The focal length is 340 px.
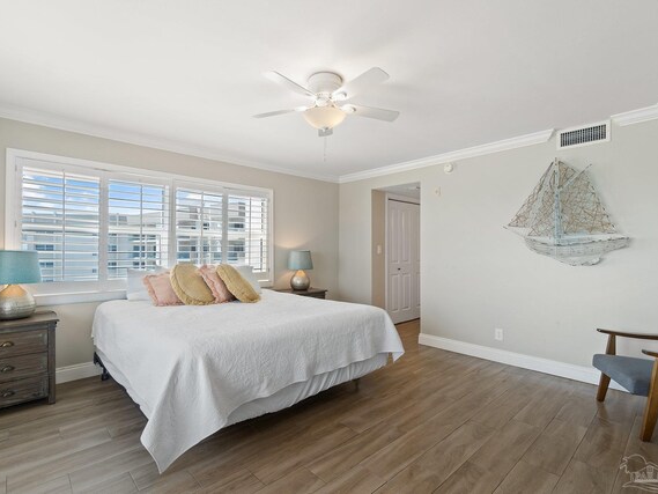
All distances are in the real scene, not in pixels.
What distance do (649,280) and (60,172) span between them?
5366 millimetres

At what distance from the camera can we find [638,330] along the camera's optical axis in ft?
10.2

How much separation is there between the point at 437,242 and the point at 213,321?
3.07 metres

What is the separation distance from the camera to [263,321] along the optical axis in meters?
2.52

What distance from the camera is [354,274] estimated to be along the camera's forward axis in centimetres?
550

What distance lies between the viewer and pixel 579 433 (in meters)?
2.44

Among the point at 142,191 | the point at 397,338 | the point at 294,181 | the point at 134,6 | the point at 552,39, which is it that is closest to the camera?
the point at 134,6

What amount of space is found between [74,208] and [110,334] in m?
1.34

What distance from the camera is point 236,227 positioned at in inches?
174

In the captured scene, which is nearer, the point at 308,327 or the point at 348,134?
the point at 308,327

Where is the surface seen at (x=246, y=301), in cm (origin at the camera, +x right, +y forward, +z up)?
(-82, 337, -54)

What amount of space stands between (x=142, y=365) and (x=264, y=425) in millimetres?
948

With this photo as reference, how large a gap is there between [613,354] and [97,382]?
4.56m

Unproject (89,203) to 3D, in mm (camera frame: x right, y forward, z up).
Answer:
(-2356, 3256, 432)

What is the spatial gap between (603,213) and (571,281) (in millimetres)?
696

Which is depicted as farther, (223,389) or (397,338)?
(397,338)

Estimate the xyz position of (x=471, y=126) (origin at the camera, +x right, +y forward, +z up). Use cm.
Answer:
(138, 341, 118)

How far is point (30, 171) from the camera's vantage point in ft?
9.70

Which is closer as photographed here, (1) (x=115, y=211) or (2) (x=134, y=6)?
(2) (x=134, y=6)

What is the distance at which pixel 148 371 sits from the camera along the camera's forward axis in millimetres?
2033

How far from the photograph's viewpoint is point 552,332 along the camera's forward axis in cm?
360

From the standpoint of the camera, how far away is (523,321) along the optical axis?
3784 millimetres

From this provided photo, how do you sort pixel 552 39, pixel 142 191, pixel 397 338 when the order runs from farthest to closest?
pixel 142 191, pixel 397 338, pixel 552 39
